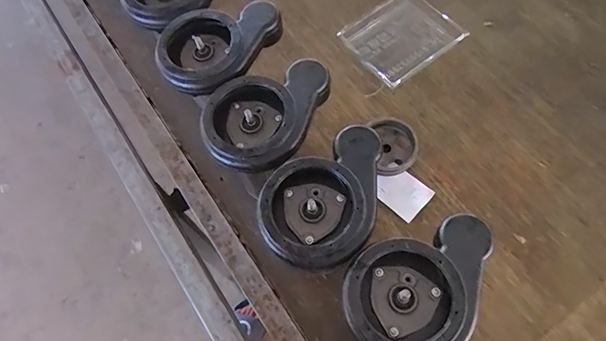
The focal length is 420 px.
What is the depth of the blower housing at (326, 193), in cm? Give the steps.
Edge pixels: (341, 129), (341, 263)
Actual size ≈ 14.5 cm
Size in the image = 263 - 129 = 134 px
Distance from the camera = focal length * actual size / size in the image = 420 * 14.5 / 134 = 45.4 cm
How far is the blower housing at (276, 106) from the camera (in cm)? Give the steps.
Edge pixels: (207, 100), (326, 100)
Actual size ≈ 14.3 cm
Size in the image = 326 - 207 = 119 px
Distance from the camera = focal length * actual size / size in the image = 420 * 14.3 / 119 = 50.5 cm
